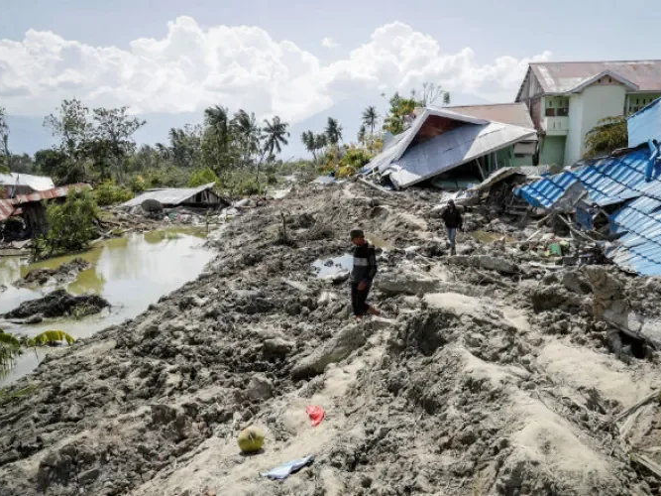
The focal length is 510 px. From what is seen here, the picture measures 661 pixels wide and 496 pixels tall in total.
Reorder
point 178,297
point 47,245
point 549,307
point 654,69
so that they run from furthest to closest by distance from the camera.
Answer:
1. point 654,69
2. point 47,245
3. point 178,297
4. point 549,307

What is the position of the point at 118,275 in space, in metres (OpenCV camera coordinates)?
(-7.40, 0.95, 18.08)

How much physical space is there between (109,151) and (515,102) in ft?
117

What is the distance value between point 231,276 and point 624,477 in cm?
1122

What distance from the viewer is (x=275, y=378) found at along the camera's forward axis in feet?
23.1

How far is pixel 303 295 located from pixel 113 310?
600 cm

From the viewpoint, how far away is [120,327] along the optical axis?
10436 millimetres

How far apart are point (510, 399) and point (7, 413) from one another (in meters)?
6.36

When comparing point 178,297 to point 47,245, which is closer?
point 178,297

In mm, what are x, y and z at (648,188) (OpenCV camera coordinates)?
(8085, -1498, 12791)

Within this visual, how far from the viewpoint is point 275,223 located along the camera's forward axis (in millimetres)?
21160

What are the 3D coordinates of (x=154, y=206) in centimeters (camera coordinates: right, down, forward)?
(-1089, -254, 3192)

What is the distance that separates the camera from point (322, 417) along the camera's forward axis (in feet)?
17.9

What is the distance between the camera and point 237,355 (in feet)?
25.4

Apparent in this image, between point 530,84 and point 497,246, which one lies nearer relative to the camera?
point 497,246

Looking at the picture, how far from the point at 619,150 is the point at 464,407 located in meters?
13.6

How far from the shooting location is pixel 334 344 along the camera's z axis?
701cm

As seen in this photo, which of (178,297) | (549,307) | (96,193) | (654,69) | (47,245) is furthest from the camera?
(96,193)

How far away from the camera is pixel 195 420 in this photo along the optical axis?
6.17m

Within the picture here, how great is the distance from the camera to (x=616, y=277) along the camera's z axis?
7.73 metres

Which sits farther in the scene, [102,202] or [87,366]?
[102,202]

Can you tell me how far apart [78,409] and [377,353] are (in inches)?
150

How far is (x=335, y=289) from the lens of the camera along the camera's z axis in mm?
10274
